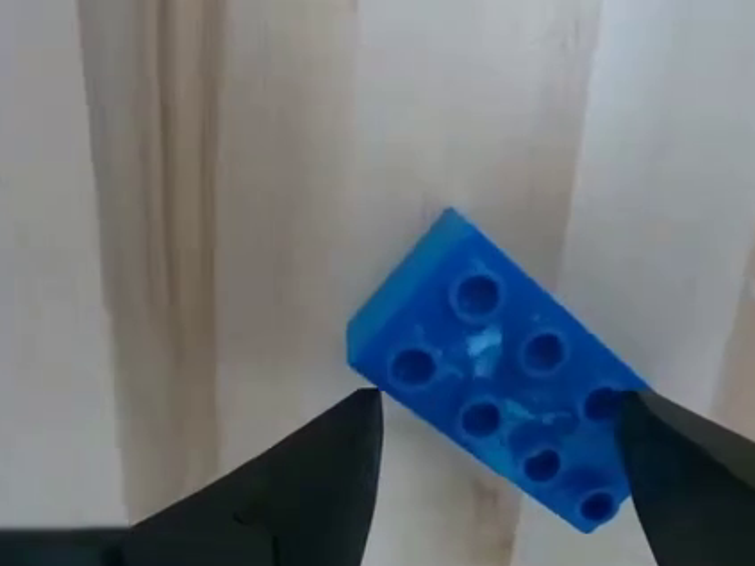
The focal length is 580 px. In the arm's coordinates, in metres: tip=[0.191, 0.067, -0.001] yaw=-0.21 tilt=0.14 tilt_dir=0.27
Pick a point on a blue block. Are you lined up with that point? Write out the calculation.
Blue block: pixel (500, 416)
Going straight down, the gripper lands at: (503, 413)
Error right in the picture ≈ -0.001 m
Error up in the picture ≈ 0.001 m
Picture right, in the arm's axes = (cos(yaw), sin(yaw)) = (cos(-0.21), sin(-0.21)) = (0.978, -0.208)
Picture up, in the arm's axes = (-sin(yaw), cos(yaw)) = (0.208, 0.978)
Move = error right * picture right + error up * picture up = -0.001 * (0.978, -0.208) + 0.001 * (0.208, 0.978) = (-0.001, 0.001) m
New position = tip + move = (0.191, 0.067) + (-0.001, 0.001) = (0.190, 0.068) m
Distance to move = sqrt((-0.001)^2 + 0.001^2) = 0.001 m
Lined up (within 0.02 m)? 0.001 < 0.02, so yes
